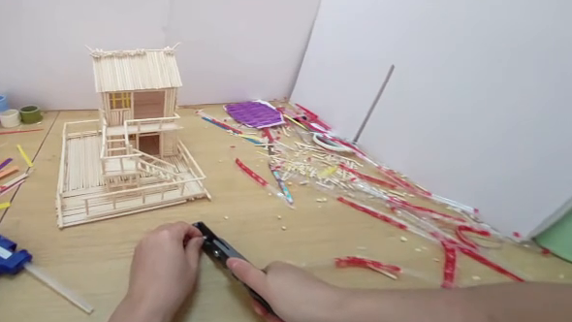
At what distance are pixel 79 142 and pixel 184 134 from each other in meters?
0.24

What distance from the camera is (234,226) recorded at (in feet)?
1.66

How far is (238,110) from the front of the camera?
842 mm

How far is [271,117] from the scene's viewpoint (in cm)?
83.4

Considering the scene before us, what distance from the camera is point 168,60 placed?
0.48 m

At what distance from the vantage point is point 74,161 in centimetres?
51.5

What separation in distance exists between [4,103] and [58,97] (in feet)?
0.43

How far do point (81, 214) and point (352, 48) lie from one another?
79.8 cm

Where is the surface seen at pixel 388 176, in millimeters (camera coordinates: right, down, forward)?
(177, 26, 710)

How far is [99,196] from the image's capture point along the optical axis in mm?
441

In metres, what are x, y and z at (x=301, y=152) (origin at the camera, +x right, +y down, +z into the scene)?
(0.031, -0.024, 0.727)

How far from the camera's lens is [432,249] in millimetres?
578

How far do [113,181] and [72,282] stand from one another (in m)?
0.17

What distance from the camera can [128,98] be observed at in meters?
0.47

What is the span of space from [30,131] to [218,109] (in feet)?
1.59

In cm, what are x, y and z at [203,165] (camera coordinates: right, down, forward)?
(-15.4, 1.8, 60.9)

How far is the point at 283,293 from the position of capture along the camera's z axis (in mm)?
362
